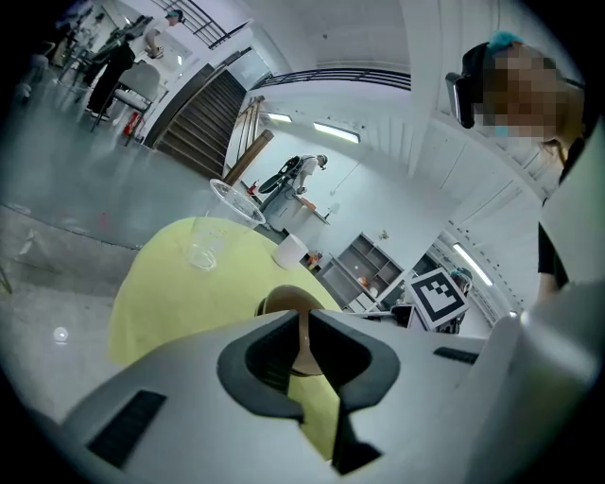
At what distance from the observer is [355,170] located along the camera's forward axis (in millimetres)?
2604

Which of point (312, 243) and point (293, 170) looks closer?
point (293, 170)

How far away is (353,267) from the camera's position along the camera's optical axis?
86.98 inches

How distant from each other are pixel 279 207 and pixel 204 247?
7.387ft

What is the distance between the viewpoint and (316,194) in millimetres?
2877

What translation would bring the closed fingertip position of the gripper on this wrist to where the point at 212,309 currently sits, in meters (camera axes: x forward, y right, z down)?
(0.054, -0.129, 0.039)

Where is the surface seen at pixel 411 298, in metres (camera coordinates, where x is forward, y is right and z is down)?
(0.135, 0.127, 0.066)

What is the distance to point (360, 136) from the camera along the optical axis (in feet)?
8.031

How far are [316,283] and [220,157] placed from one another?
9.830 ft

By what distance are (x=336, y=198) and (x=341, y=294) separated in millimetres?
1743

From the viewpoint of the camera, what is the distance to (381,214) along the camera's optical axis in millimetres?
2217

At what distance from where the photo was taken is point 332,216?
2594 millimetres

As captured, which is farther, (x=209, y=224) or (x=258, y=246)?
(x=258, y=246)

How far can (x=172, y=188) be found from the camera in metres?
1.045

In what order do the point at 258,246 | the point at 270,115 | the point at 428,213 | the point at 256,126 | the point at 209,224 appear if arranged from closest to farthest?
the point at 209,224 → the point at 258,246 → the point at 428,213 → the point at 256,126 → the point at 270,115

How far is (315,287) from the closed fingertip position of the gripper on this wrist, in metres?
0.435

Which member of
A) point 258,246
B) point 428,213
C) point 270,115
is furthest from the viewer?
point 270,115

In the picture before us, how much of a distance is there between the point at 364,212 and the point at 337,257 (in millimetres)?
931

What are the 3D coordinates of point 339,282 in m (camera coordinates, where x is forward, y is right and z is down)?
(2.239, 0.614, 0.670)

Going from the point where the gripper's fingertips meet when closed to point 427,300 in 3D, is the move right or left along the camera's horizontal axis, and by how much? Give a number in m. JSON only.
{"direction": "right", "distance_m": 0.133}

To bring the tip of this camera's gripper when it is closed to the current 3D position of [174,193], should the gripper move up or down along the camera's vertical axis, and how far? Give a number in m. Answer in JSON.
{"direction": "up", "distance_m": 0.498}

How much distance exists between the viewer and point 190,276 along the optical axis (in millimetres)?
174

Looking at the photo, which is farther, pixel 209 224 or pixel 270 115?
pixel 270 115

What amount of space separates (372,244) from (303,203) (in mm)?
1362

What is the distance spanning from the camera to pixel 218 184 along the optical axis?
7.33 inches

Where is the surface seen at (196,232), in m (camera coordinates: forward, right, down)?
(0.176, -0.151, -0.013)

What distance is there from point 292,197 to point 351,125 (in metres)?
1.972
